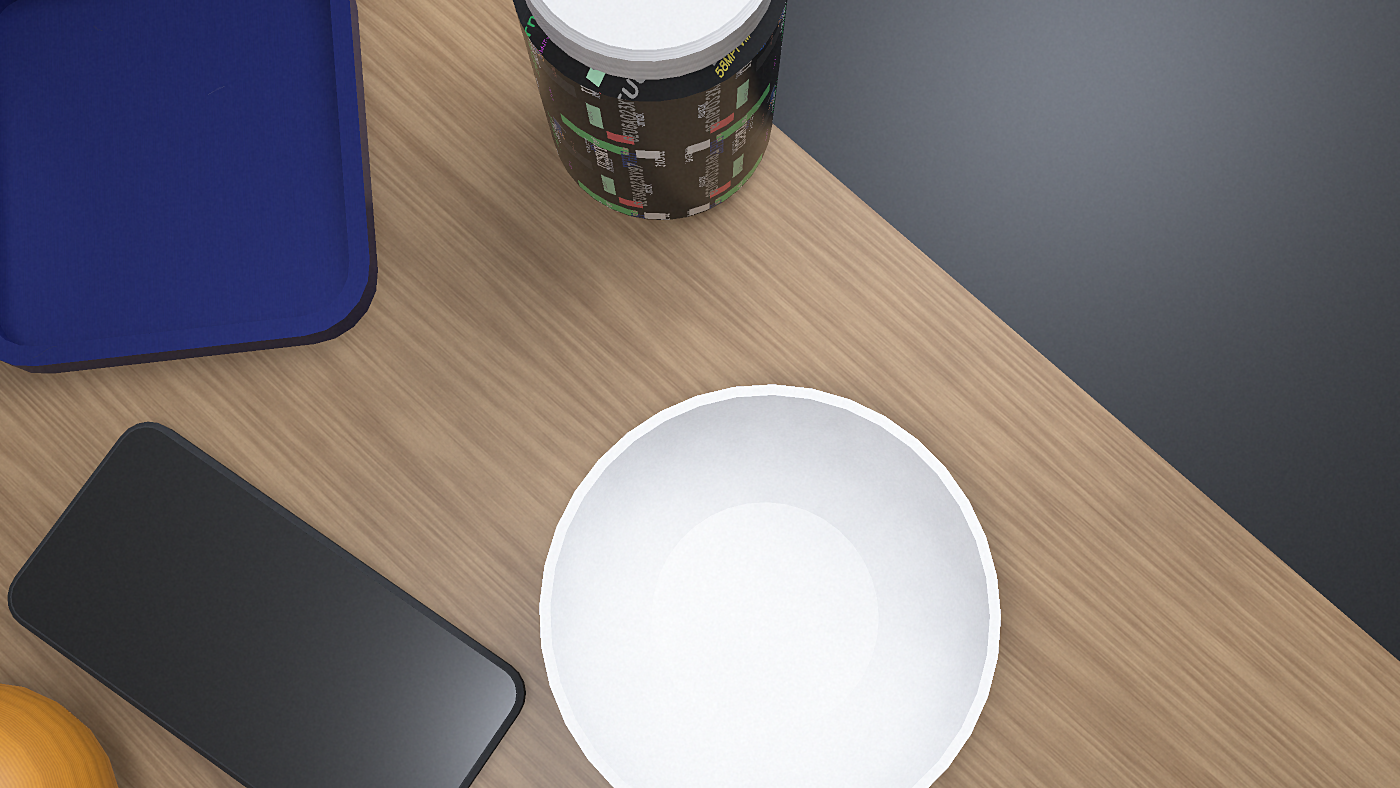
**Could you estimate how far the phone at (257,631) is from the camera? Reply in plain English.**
0.435 meters, roughly.

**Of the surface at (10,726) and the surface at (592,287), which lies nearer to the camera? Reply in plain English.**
The surface at (10,726), by the look of it.

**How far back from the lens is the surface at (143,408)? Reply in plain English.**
Around 0.455 meters.

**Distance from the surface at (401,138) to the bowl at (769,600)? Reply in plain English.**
Looks like 0.185 meters.

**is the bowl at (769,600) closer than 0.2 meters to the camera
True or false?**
False.

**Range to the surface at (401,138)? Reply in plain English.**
Somewhere near 0.471 meters.

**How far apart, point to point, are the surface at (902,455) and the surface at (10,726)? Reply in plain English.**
Best guess: 0.248 meters.

